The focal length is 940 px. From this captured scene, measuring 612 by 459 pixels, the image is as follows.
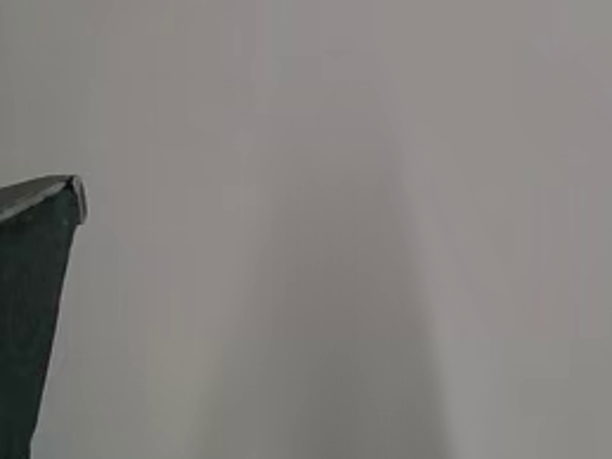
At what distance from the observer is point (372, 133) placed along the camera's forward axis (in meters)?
0.17

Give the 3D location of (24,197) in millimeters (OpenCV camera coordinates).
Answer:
(-26, -3, 89)

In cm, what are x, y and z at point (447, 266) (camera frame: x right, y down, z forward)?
(2.5, 0.6, 16.5)

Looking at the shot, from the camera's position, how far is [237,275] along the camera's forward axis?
0.16 m

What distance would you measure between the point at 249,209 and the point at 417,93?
0.135 feet

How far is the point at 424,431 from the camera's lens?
153 mm

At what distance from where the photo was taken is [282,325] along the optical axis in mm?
158

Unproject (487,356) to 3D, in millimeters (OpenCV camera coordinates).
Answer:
(31, 21, 159)

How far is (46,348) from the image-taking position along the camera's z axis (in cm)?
9.3

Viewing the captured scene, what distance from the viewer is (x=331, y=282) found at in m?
0.16

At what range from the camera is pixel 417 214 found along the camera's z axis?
0.554 feet

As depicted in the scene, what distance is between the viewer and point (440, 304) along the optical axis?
0.533 ft

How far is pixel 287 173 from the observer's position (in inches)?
6.67
